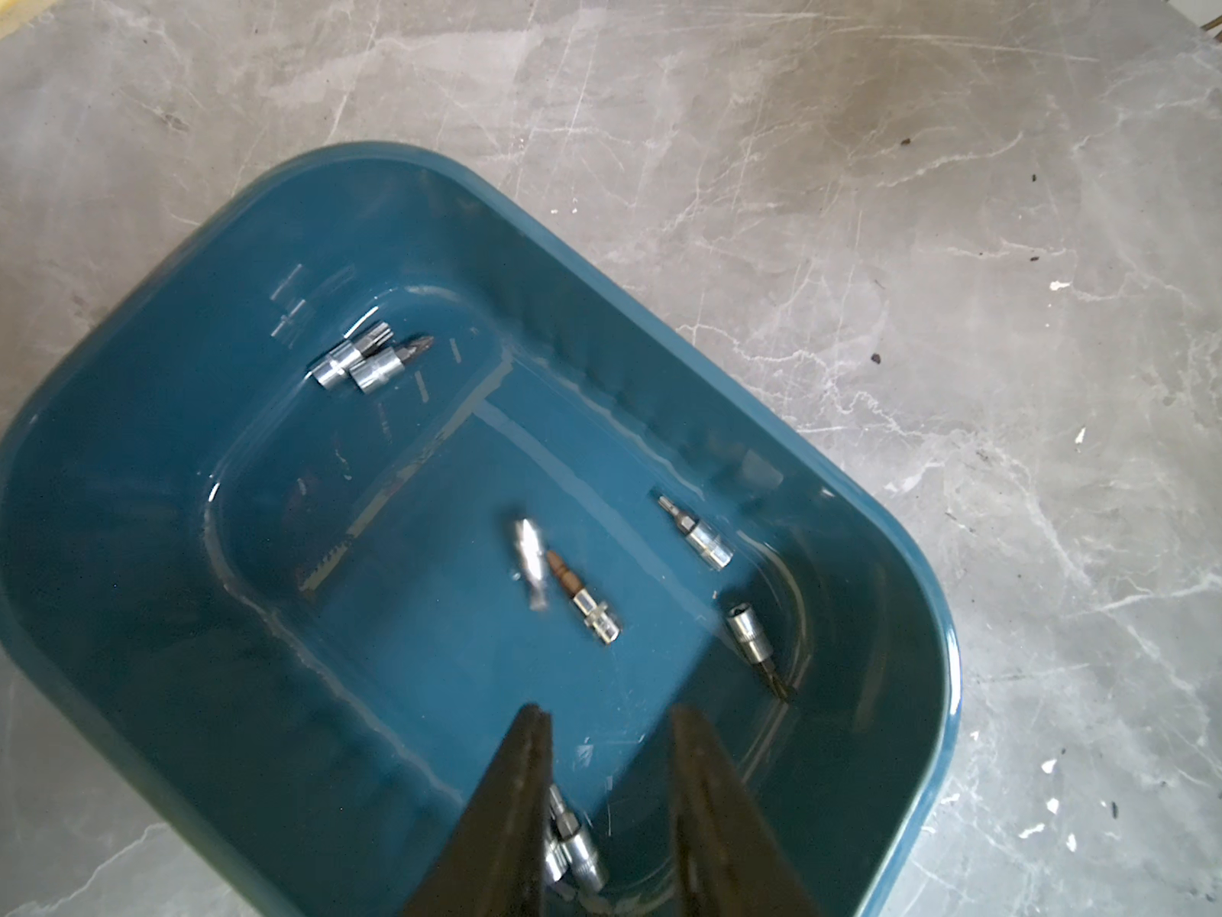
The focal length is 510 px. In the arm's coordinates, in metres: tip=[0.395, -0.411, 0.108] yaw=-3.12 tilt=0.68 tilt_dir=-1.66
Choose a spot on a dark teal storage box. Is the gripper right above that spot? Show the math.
Dark teal storage box: at (255, 597)
Where the gripper would land: (581, 648)
Gap right in the picture ≈ -0.117 m
Gap up in the picture ≈ 0.019 m
Picture right, in the arm's axes = (cos(yaw), sin(yaw)) = (cos(-3.12), sin(-3.12)) = (-1.000, -0.022)
Picture up, in the arm's axes = (-sin(yaw), cos(yaw)) = (0.022, -1.000)
Move = gap right · picture right + gap up · picture up = -0.117 · (-1.000, -0.022) + 0.019 · (0.022, -1.000) = (0.117, -0.016) m
New position = tip + move = (0.395, -0.411) + (0.117, -0.016) = (0.512, -0.427) m
Length of the move = √(0.117² + (-0.016)²) = 0.118 m
Lined up (within 0.02 m)? 0.118 ≥ 0.02, so no
